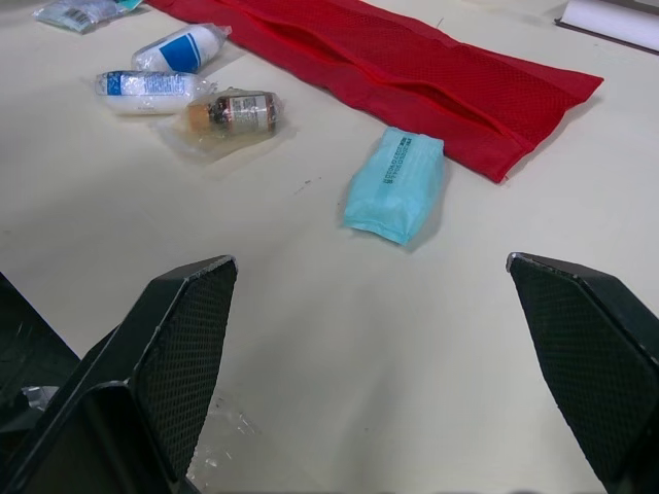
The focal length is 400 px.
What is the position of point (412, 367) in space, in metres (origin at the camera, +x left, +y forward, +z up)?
(-0.034, 0.177, -0.054)

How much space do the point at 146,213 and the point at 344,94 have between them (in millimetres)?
184

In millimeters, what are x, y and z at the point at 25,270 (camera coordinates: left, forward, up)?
(164, 212, -13)

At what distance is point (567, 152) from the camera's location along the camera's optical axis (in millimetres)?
300

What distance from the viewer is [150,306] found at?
0.068 metres

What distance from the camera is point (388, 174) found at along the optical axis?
243 mm

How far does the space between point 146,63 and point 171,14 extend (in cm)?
17.9

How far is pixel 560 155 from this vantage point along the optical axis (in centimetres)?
29.6

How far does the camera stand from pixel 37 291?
8.00 inches

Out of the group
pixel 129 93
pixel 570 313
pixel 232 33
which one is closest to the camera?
pixel 570 313

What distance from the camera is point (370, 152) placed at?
0.945 ft

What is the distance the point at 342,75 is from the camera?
1.147 feet

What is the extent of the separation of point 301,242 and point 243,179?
2.75 inches

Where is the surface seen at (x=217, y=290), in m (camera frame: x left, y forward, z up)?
(0.025, 0.088, -0.010)

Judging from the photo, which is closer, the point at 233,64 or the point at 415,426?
the point at 415,426

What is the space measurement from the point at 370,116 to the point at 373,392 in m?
0.222

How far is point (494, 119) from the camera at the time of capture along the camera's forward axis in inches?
11.81

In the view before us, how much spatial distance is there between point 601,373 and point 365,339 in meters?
0.125

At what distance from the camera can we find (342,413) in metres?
0.163

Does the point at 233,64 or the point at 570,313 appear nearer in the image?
the point at 570,313

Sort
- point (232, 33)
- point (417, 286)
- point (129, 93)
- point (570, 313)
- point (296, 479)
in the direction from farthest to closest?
point (232, 33) > point (129, 93) > point (417, 286) > point (296, 479) > point (570, 313)

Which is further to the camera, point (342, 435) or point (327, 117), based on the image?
point (327, 117)
